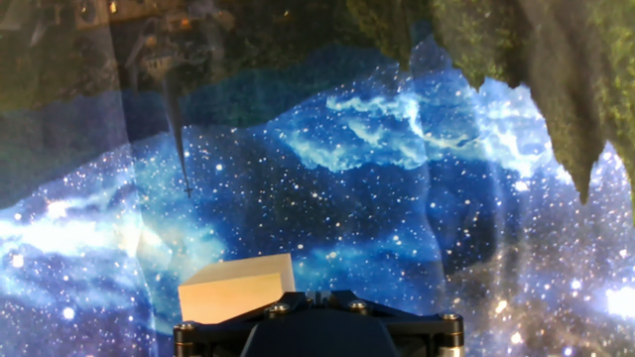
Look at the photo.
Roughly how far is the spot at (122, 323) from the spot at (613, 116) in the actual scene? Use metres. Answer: 0.370 m
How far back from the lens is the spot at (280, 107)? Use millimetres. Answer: 311 mm
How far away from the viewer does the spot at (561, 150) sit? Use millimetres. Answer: 305 mm
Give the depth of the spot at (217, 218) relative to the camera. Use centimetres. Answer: 31.6 cm
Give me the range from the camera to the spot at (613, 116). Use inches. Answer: 11.9 in
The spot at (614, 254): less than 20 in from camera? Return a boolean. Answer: True
